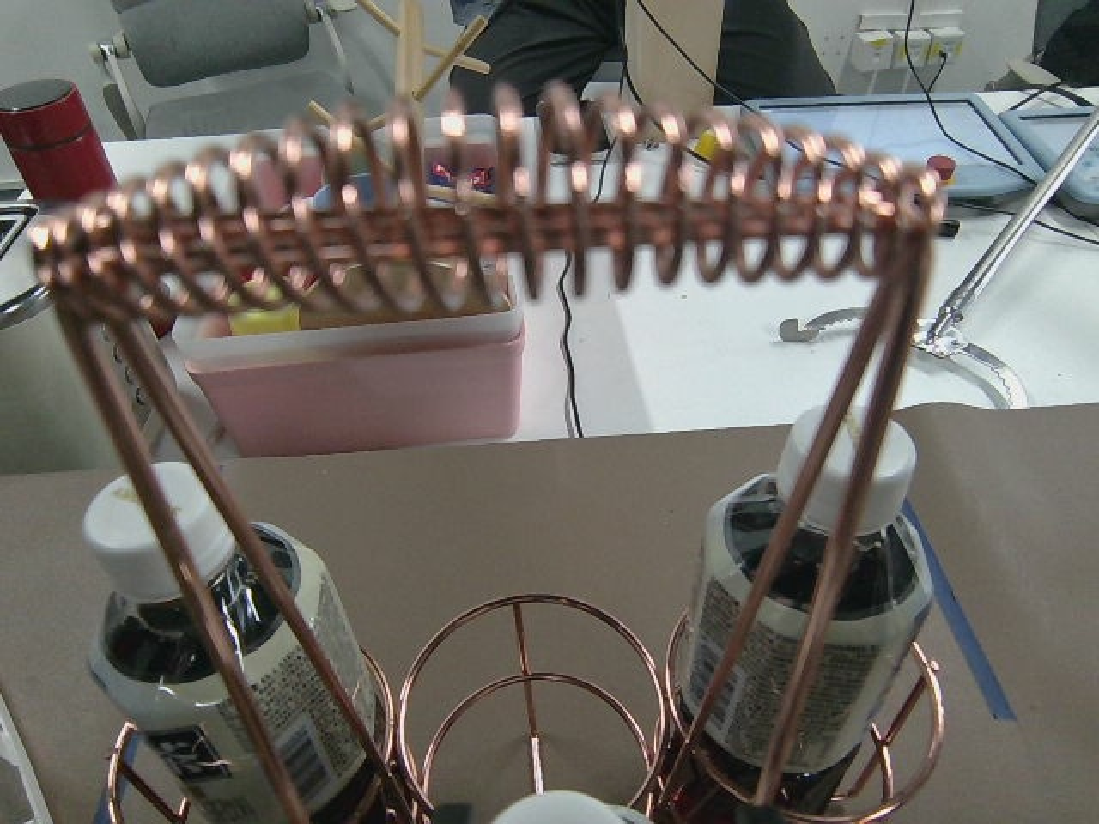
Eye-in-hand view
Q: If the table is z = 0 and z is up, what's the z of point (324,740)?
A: 13.5 centimeters.
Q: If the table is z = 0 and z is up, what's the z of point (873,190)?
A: 31.6 centimeters.
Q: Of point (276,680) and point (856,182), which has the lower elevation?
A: Point (276,680).
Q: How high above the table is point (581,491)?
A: 0.0 centimeters.
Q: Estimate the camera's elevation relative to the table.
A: 35.8 centimeters.
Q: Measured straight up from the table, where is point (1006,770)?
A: 0.0 centimeters.
